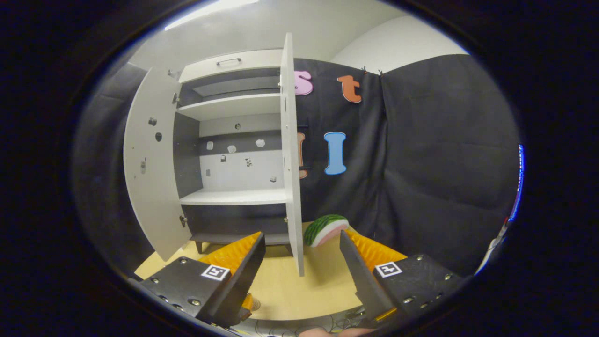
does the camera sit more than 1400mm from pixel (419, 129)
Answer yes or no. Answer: no
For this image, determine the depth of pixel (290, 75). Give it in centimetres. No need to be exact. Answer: It's roughly 26cm from the lens.
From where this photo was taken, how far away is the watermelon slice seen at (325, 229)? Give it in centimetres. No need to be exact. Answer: About 76cm from the camera.
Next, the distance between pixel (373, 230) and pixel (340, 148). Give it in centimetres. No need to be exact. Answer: I'd say 86cm.
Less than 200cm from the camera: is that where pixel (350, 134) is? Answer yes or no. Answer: yes
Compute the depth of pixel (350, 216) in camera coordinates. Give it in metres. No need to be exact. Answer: I'd estimate 1.04m.
